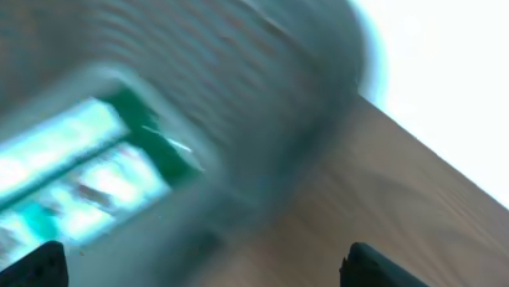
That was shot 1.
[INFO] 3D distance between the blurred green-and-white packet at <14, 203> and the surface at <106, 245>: 0.10 m
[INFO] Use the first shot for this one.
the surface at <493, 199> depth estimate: 0.58 m
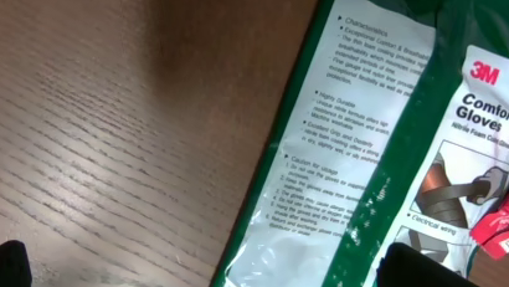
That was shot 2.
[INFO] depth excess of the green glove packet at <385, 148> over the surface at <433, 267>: 0.12 m
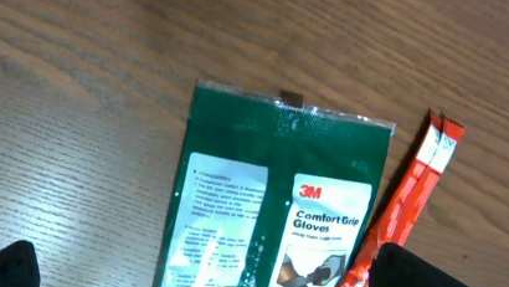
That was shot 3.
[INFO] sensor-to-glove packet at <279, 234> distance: 0.27 m
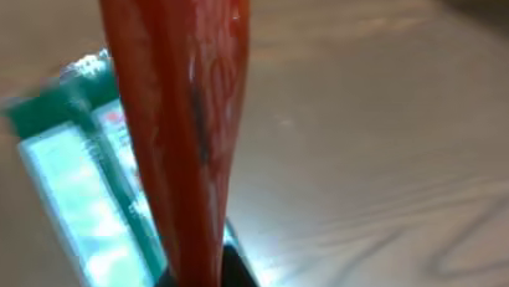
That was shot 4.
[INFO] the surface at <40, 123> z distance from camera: 0.33 m
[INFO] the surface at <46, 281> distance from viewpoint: 0.34 m
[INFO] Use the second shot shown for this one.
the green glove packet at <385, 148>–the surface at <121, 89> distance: 0.13 m
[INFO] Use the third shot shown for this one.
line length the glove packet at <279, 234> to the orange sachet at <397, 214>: 0.08 m
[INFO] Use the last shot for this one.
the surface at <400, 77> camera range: 0.39 m
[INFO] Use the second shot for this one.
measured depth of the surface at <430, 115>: 0.20 m
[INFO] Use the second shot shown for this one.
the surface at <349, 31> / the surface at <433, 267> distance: 0.13 m
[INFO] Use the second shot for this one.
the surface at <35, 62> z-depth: 0.18 m
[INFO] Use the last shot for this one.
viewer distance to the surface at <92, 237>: 0.34 m
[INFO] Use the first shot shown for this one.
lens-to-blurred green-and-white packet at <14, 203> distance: 0.38 m
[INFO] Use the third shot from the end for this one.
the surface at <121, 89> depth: 0.19 m
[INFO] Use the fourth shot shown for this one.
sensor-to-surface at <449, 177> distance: 0.40 m
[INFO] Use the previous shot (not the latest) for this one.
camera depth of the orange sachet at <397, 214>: 0.29 m
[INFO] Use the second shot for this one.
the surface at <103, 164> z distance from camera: 0.19 m
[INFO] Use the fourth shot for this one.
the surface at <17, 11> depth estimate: 0.32 m
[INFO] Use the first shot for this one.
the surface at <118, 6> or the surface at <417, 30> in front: the surface at <118, 6>
